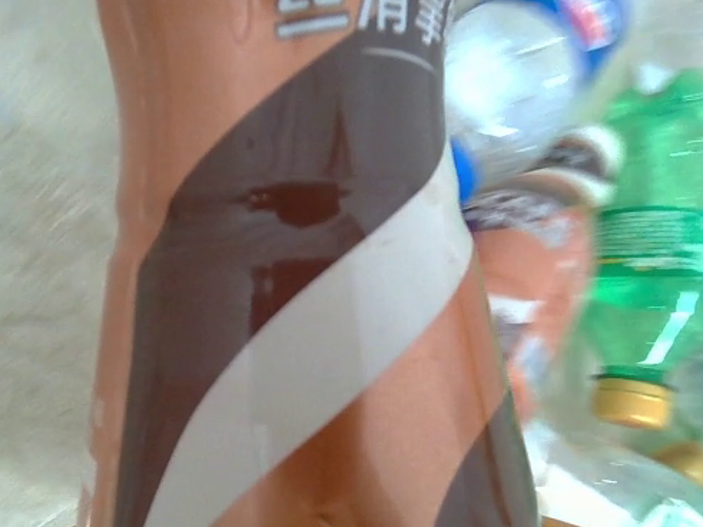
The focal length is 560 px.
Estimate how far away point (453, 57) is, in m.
0.187
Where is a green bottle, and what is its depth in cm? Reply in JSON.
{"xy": [663, 278], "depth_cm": 22.9}
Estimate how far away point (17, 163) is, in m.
0.147
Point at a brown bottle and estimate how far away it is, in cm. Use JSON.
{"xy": [291, 351], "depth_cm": 5.4}
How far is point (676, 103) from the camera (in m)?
0.248
